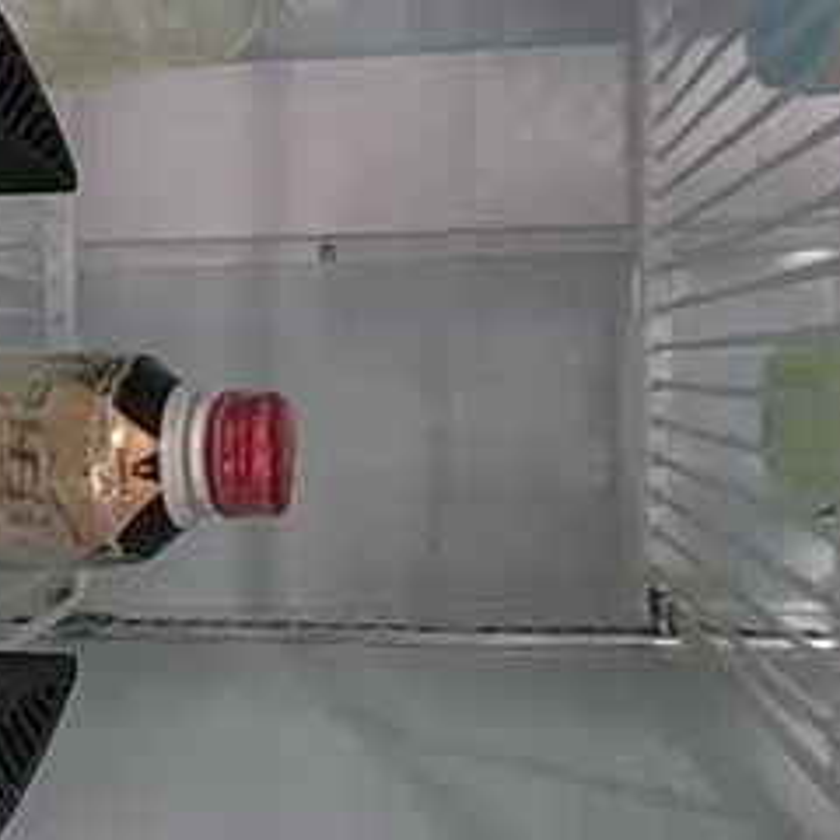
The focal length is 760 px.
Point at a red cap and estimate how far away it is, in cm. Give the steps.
Position in the image: (250, 456)
Edge pixels: (250, 393), (250, 516)
Apparent size = 516 − 393 = 123 px
Real size ≈ 3.5 cm
Depth = focal length × real size / apparent size = 760 × 3.5 / 123 = 21.6 cm
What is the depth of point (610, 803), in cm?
21.4
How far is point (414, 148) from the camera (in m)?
0.363
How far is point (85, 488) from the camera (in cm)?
20.4
